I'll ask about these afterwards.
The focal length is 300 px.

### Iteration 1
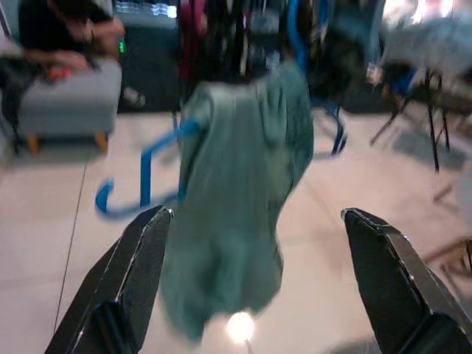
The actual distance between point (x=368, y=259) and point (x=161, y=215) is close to 6.6 centimeters.

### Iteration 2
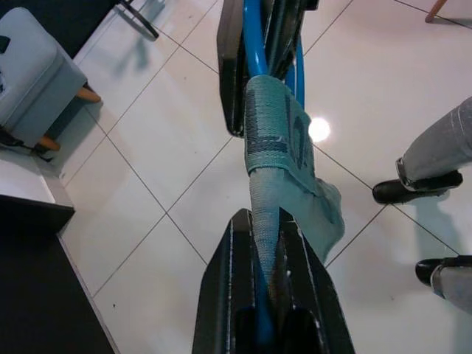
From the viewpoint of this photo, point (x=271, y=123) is 10.6 centimeters away.
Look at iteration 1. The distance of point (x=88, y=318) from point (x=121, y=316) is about 0.7 centimeters.

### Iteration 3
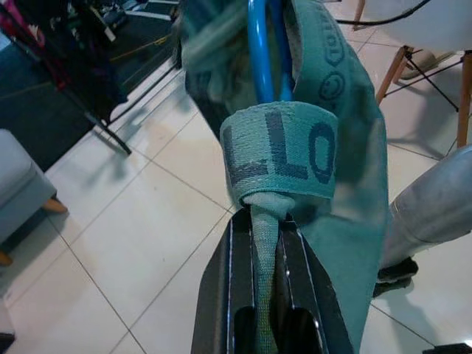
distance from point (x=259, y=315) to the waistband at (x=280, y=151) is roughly 4.6 centimeters
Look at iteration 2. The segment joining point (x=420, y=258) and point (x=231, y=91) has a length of 84.5 centimeters.
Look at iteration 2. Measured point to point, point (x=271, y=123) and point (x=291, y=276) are 5.5 centimeters apart.
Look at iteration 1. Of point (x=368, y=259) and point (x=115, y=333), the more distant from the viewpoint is point (x=368, y=259).
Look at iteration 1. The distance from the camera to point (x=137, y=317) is 7.5 centimeters.
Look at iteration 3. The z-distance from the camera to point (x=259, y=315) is 7.6 centimeters.
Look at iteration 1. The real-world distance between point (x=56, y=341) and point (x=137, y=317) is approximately 1.8 centimeters.
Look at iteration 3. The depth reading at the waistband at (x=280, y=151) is 9.2 centimeters.
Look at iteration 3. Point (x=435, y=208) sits 37.4 centimeters from the camera.
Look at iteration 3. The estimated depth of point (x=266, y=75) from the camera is 12.1 centimeters.
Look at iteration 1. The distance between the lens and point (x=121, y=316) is 6.7 centimeters.
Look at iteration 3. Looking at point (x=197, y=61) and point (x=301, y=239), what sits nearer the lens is point (x=301, y=239).
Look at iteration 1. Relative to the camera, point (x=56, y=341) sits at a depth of 6.4 centimeters.
